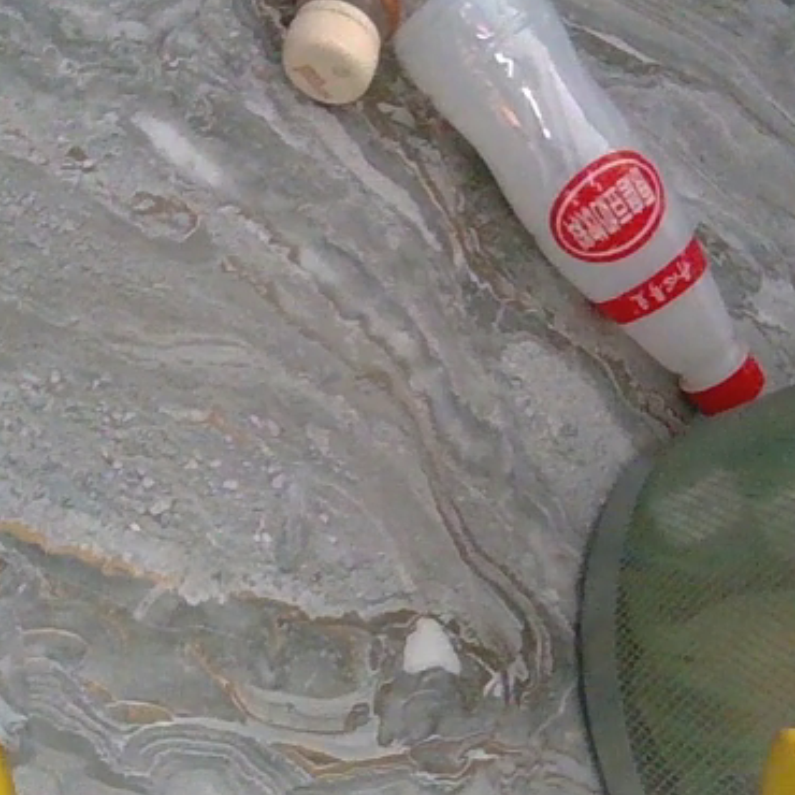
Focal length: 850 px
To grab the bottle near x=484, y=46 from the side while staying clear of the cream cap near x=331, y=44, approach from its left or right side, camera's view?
Right.

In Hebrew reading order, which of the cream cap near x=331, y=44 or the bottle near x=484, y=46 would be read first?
The bottle.

